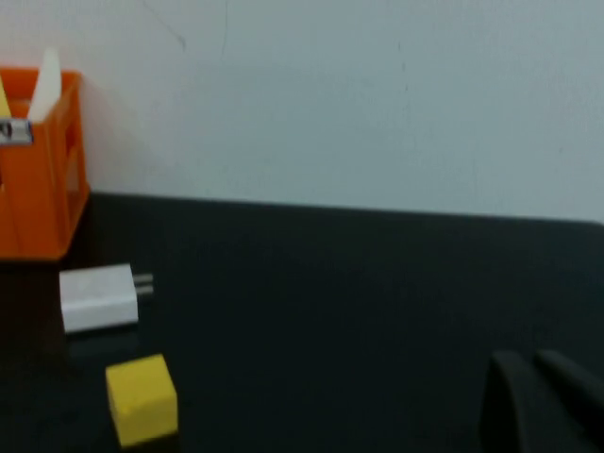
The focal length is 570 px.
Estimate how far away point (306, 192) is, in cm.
65.1
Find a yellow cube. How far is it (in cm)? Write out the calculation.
Pixel: (143, 405)
Opposite edges: (111, 408), (175, 392)
Size in pixels = √((175 - 111)² + (408 - 392)²) = 66 px
Real size ≈ 3.8 cm
Depth = focal length · real size / size in pixels = 570 · 3.8 / 66 = 32.8 cm
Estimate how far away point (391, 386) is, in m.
0.426
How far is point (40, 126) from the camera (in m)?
0.439
